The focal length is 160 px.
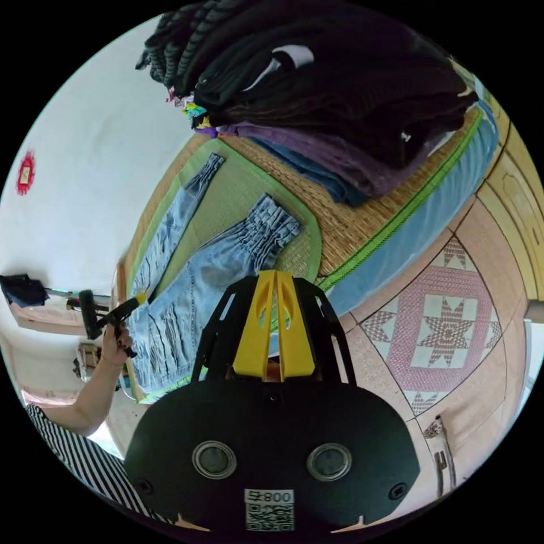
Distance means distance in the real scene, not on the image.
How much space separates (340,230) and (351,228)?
17 mm

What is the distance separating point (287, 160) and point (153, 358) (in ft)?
2.85

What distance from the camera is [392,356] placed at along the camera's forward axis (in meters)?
0.68

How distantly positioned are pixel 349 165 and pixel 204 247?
375 millimetres

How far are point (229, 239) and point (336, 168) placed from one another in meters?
0.26

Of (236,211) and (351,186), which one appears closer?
(351,186)

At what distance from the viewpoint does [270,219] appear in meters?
0.30

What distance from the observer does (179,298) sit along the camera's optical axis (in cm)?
44.4

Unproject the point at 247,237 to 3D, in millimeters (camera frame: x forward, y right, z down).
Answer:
(321, -55, -83)

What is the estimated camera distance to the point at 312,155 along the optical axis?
210mm

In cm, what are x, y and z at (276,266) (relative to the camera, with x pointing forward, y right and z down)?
(28.4, 0.3, -2.0)

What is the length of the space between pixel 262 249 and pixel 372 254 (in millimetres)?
190

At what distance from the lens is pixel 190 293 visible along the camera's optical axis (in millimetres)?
415

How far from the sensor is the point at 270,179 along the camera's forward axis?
322mm

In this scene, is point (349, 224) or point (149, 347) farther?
point (149, 347)

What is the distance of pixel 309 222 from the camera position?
0.26 metres

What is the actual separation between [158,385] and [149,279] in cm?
48.3

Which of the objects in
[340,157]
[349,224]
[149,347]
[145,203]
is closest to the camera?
[340,157]

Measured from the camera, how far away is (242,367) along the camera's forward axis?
0.196 ft

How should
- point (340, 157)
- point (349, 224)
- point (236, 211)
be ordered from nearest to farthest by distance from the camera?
point (340, 157) < point (349, 224) < point (236, 211)

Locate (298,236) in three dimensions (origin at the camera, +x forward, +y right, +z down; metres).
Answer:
(0.269, 0.042, -0.071)

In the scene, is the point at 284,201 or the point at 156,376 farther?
the point at 156,376

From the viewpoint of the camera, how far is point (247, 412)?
40mm
